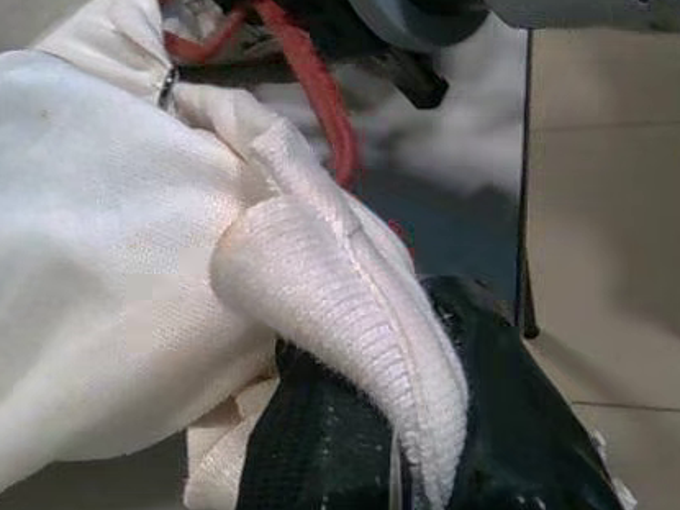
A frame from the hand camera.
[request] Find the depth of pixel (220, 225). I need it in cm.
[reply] about 10.9 cm
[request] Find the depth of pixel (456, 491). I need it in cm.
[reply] about 5.8 cm
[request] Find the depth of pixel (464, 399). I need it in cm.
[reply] about 6.2 cm
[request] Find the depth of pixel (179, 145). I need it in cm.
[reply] about 11.6 cm
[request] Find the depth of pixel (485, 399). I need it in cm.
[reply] about 6.1 cm
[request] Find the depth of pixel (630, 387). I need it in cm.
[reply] about 90.9 cm
